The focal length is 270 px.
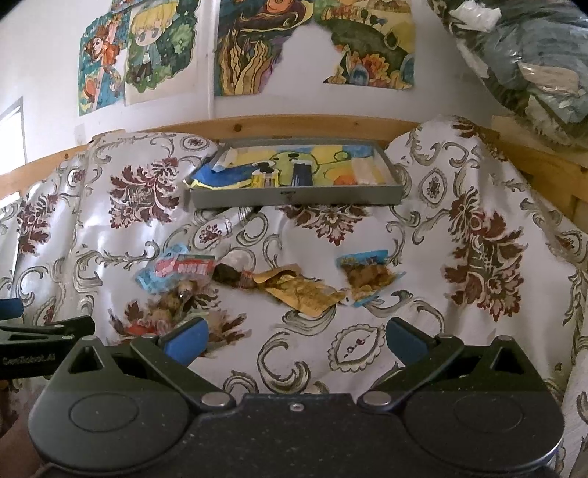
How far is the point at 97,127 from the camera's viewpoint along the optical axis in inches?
26.68

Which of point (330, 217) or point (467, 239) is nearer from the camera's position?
point (467, 239)

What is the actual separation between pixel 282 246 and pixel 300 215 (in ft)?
0.209

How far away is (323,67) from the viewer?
0.583 metres

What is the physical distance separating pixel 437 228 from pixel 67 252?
56.3 cm

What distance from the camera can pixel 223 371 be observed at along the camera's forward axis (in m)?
0.207

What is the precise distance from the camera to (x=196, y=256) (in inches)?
14.22

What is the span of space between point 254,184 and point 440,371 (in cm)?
45.9

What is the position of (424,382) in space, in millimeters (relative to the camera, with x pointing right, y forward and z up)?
(33, 60, -33)

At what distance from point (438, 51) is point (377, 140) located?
0.343 m

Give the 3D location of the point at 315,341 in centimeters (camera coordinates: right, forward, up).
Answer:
(1.8, 25.7, -8.5)

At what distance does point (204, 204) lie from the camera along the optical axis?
1.464ft

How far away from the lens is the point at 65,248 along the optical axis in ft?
1.075

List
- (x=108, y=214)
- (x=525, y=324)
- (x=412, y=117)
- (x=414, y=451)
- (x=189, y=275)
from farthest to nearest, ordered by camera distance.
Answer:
(x=412, y=117)
(x=108, y=214)
(x=189, y=275)
(x=525, y=324)
(x=414, y=451)

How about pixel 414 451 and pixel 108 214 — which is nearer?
pixel 414 451

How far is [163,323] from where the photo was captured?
269mm

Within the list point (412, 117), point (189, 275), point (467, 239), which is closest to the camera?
point (467, 239)

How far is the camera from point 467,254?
10.65 inches

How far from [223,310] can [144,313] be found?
0.330 ft

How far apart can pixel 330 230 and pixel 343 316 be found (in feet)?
0.481

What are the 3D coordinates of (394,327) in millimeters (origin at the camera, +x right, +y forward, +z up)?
(42, 111, -32)

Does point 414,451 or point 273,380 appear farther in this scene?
point 273,380

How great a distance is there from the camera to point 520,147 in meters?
0.426
